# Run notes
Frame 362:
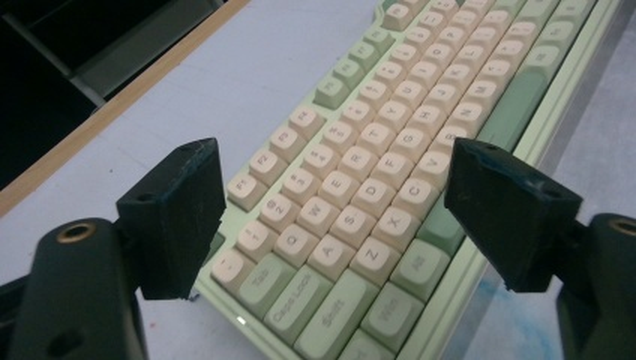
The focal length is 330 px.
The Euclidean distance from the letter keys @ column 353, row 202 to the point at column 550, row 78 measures 13.3 cm.
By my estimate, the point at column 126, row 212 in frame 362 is 7.1 cm from the camera.
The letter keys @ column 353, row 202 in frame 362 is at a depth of 16.6 cm.
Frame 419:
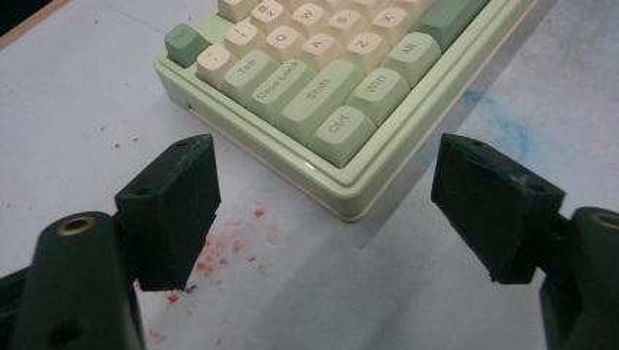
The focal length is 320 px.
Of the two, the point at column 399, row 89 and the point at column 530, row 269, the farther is the point at column 399, row 89.
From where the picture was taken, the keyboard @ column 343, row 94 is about 13.1 cm away.
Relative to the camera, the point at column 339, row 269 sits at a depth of 12.2 cm.
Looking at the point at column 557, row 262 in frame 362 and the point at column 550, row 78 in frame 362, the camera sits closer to the point at column 557, row 262 in frame 362.
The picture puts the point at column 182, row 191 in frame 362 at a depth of 8.0 cm.
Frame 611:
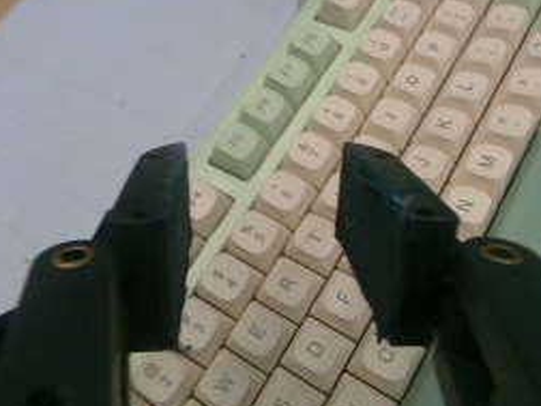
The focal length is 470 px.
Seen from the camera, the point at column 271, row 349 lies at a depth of 14.7 cm.
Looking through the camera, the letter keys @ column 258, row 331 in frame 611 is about 15.0 cm away.
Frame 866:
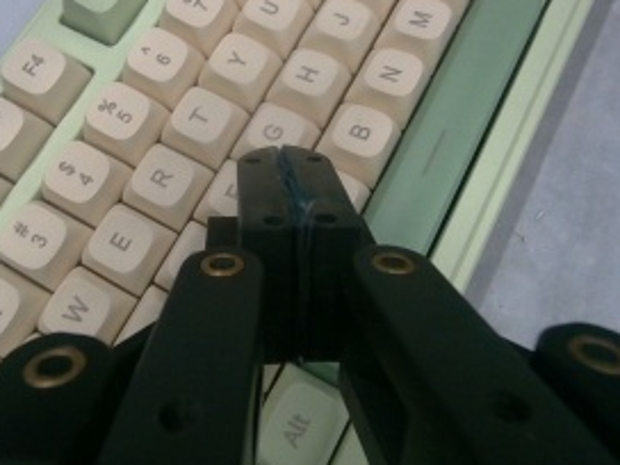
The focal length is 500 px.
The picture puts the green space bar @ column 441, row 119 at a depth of 12.7 cm.
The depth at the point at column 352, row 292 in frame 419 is 11.7 cm.
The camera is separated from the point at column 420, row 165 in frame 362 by 16.4 cm.
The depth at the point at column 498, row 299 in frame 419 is 10.5 cm.
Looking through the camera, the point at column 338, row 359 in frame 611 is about 14.3 cm away.
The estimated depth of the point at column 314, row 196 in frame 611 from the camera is 17.3 cm.
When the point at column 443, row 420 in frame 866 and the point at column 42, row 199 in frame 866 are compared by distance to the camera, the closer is the point at column 443, row 420 in frame 866.
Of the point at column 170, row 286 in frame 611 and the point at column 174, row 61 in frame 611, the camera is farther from the point at column 174, row 61 in frame 611.
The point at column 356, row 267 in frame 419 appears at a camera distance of 12.1 cm.
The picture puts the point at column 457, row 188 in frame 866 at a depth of 12.8 cm.
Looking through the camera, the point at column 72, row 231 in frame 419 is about 6.9 cm away.
